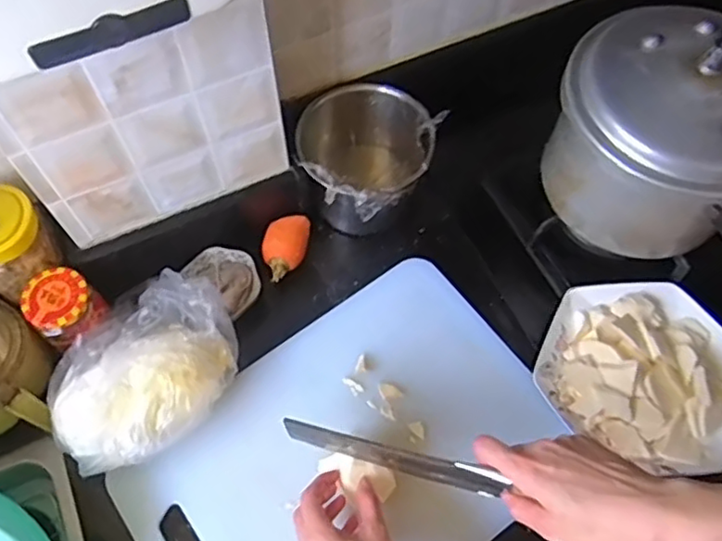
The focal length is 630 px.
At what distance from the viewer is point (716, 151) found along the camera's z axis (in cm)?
55.4

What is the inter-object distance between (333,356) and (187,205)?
0.228 meters

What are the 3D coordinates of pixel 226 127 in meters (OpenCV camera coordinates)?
(-0.131, -0.138, 0.615)

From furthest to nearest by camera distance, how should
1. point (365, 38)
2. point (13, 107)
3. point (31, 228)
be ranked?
1. point (365, 38)
2. point (31, 228)
3. point (13, 107)

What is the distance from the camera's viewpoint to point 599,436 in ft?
2.141

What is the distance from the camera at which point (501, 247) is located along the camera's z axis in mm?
806

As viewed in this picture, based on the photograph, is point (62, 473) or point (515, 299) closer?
point (62, 473)

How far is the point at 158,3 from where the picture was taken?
1.274ft

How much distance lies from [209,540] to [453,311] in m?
0.358

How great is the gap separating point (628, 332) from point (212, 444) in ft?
1.492

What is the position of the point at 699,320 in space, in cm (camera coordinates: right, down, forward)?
(36.8, 5.6, 70.3)

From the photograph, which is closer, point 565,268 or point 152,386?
point 152,386

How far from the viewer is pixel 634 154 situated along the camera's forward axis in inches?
22.27

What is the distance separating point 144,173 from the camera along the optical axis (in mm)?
616

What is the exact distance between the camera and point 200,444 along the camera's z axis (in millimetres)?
654

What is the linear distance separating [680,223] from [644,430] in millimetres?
208

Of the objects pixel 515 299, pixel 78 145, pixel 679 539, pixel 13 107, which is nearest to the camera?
pixel 679 539

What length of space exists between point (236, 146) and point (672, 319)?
50.8cm

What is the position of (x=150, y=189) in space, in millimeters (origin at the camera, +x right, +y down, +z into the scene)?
(-214, -82, 638)

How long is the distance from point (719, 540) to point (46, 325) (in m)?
0.590

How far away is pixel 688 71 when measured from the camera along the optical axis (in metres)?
0.576

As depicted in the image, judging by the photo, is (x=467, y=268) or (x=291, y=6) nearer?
(x=291, y=6)

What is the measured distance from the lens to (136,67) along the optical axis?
0.513m
